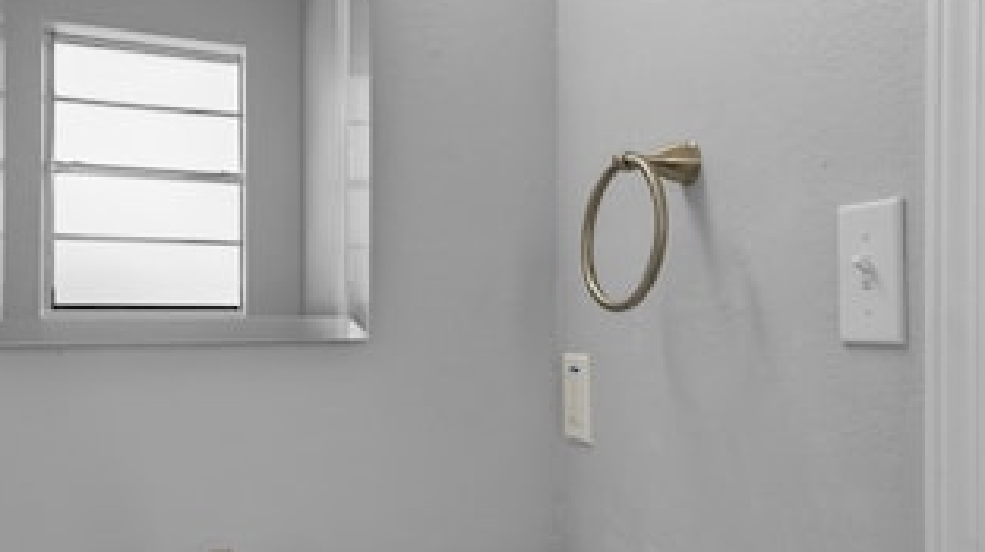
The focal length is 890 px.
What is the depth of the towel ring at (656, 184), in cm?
90.2
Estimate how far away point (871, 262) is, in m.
0.678
